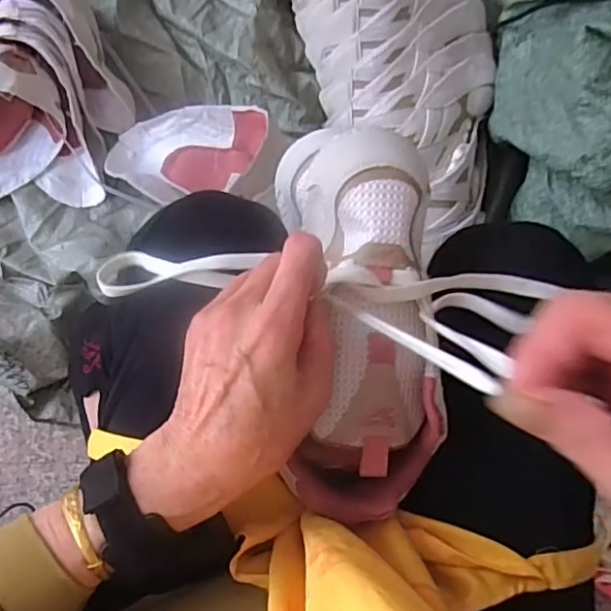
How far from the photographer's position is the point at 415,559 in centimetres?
32.1

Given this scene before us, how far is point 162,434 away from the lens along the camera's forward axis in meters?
0.287

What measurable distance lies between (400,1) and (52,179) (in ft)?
1.434

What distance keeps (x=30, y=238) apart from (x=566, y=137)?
1.903ft

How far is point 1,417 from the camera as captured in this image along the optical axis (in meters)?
0.681

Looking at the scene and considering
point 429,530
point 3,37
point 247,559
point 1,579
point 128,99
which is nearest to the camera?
point 1,579

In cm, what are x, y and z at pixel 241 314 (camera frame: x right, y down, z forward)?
(-3.1, 0.5, 28.2)

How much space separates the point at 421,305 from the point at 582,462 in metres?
0.139

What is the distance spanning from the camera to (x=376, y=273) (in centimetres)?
34.4

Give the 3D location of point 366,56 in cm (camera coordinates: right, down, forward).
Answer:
(5.9, -26.0, 67.1)

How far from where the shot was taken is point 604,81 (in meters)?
0.561

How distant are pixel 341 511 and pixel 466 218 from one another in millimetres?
422

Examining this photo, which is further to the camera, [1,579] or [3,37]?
[3,37]

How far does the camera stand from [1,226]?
69.9 centimetres

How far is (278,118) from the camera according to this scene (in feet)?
2.465

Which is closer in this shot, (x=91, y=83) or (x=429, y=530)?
(x=429, y=530)

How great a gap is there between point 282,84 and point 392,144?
42.7 centimetres

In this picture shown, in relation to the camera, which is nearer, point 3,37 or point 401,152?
point 401,152

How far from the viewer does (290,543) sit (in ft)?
1.081

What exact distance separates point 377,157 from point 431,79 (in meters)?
0.365

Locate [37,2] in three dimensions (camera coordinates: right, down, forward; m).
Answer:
(-0.294, -0.326, 0.649)

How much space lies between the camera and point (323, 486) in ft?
1.136

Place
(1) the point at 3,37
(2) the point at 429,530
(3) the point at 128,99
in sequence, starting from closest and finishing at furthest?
(2) the point at 429,530, (1) the point at 3,37, (3) the point at 128,99
